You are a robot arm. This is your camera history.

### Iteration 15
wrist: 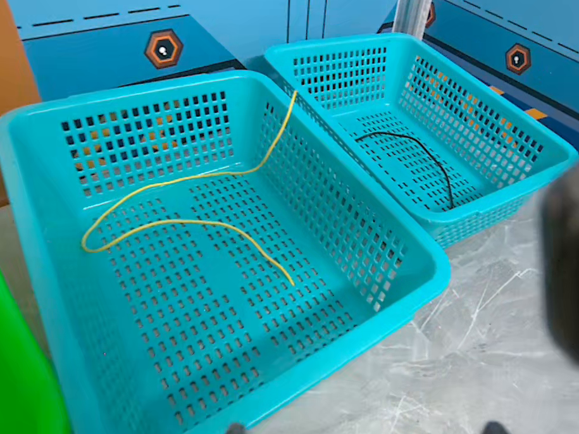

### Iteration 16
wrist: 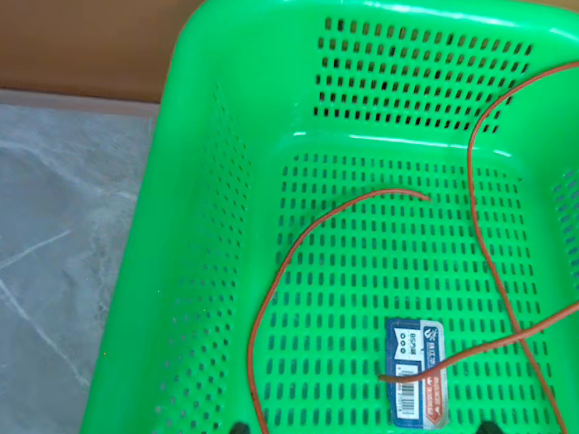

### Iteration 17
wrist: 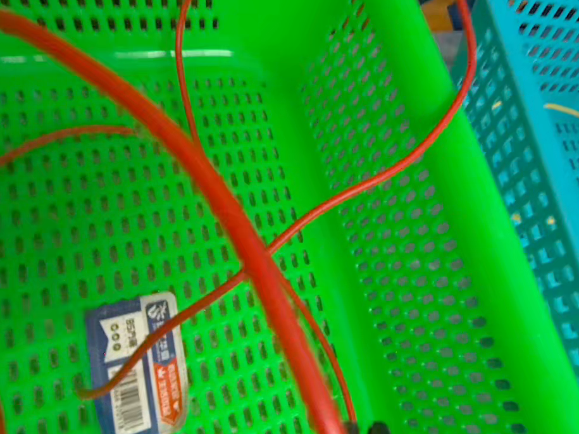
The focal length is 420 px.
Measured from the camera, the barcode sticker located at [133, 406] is 0.189m away.
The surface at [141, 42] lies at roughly 0.240m from the camera.
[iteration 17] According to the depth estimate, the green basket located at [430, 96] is 0.163m from the camera.
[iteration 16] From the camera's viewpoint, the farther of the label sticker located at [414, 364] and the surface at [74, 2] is the surface at [74, 2].
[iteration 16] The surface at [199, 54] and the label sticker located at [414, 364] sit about 0.189m from each other.
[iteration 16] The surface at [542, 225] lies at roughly 0.267m from the camera.
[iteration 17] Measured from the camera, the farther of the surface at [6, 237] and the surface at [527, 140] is the surface at [6, 237].
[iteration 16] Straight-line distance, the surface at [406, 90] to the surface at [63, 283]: 0.228m.
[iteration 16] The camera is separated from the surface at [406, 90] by 0.267m.
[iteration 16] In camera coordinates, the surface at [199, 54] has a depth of 0.210m.
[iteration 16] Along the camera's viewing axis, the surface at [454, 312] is 0.246m out.
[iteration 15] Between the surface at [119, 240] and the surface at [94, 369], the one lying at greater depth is the surface at [119, 240].
